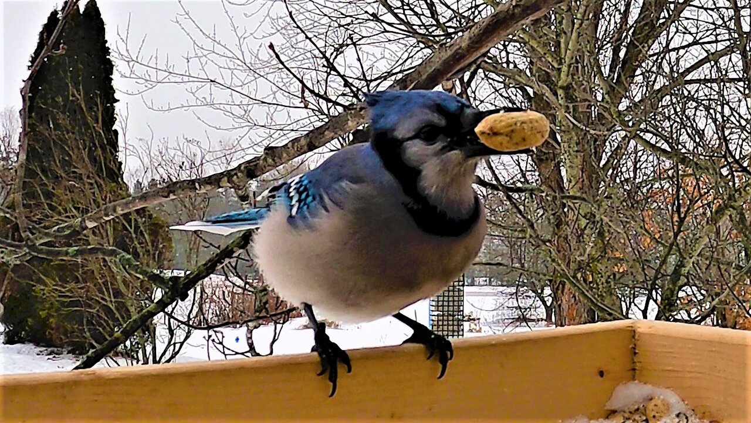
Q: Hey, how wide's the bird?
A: 104 millimetres
